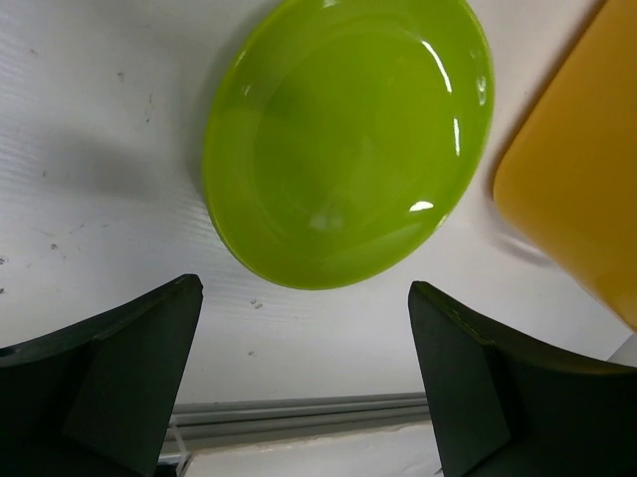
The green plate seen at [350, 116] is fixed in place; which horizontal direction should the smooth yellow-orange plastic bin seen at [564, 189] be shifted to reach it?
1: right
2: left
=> 2
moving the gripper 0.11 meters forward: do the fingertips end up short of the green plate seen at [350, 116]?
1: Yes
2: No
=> 2
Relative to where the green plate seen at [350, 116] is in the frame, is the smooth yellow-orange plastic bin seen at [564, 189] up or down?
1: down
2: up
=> 1
